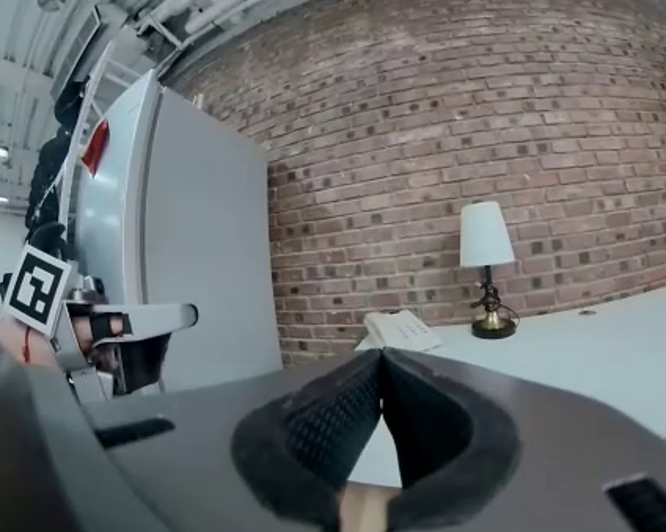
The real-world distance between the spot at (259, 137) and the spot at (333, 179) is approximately 467 millimeters.
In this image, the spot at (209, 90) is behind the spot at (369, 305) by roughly 340 millimeters.
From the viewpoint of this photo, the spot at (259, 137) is 1027 millimeters away.
